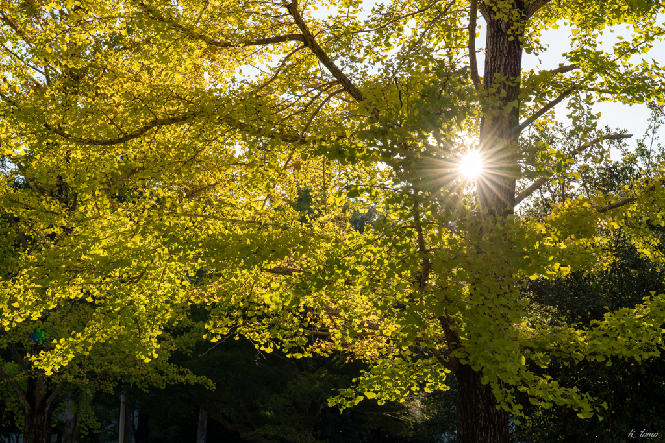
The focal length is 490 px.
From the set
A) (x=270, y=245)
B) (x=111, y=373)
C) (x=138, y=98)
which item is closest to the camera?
(x=270, y=245)

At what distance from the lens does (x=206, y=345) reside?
20.3m

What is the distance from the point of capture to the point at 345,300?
7.41 meters

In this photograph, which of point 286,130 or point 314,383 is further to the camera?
point 314,383

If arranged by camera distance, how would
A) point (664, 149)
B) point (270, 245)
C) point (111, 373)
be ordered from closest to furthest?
point (270, 245) < point (664, 149) < point (111, 373)

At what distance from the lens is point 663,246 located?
10.1 metres

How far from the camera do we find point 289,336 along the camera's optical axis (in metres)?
7.09

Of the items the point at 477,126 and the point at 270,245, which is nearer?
the point at 270,245

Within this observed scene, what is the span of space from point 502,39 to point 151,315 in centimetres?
674

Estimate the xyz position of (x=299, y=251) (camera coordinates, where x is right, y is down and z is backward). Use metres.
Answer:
(-0.38, 0.35, -5.75)

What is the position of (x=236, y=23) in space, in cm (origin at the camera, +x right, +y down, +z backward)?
(-137, -281, -696)

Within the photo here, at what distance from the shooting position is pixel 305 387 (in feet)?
54.0

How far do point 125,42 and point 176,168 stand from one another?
3.53 metres

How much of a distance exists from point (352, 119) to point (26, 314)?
7580 millimetres

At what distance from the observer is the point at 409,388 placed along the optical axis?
8.20 metres

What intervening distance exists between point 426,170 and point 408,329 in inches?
61.9

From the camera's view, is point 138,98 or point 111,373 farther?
point 111,373

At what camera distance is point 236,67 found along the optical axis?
309 inches

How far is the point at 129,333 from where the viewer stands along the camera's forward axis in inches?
324

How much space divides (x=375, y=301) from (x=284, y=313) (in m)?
1.41

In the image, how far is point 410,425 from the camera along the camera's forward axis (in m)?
17.1

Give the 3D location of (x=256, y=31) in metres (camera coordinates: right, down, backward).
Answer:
(-1.07, -2.68, -6.91)

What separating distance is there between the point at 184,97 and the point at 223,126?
2.67ft
